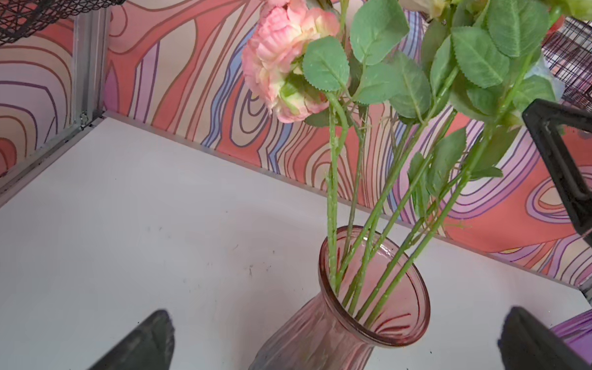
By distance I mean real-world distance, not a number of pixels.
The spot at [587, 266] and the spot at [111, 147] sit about 1.076 meters from each other.
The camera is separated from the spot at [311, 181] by 0.705 meters.
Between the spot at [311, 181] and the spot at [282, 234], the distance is 0.171 meters.
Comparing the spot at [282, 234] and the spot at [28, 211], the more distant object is the spot at [282, 234].
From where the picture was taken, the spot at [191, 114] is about 0.647 meters away.
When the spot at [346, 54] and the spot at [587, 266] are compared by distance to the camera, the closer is the spot at [346, 54].
